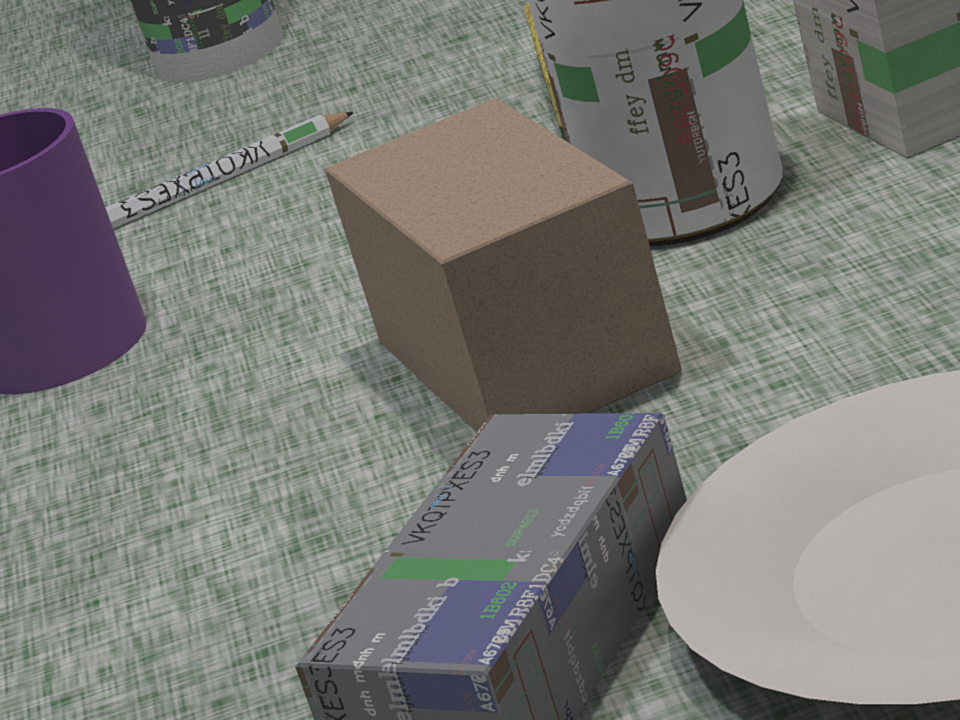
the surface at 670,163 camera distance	90.9 cm
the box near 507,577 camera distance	67.8 cm
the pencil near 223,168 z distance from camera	109.9 cm
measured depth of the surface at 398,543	70.9 cm
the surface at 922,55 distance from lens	92.7 cm
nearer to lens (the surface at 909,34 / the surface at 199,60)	the surface at 909,34
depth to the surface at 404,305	86.2 cm
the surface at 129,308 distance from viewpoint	97.5 cm
